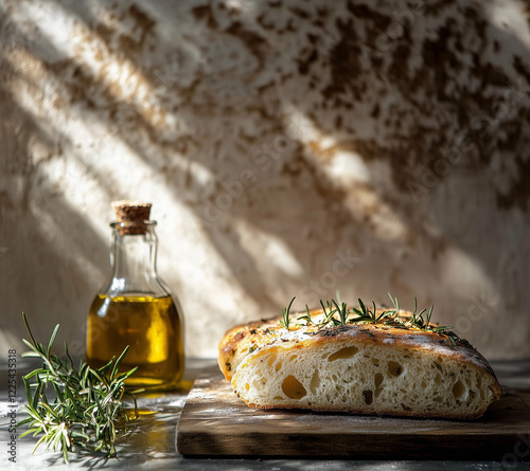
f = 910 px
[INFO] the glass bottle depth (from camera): 794 millimetres
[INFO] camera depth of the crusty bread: 692 millimetres
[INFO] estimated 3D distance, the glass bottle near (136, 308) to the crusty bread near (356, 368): 212 millimetres
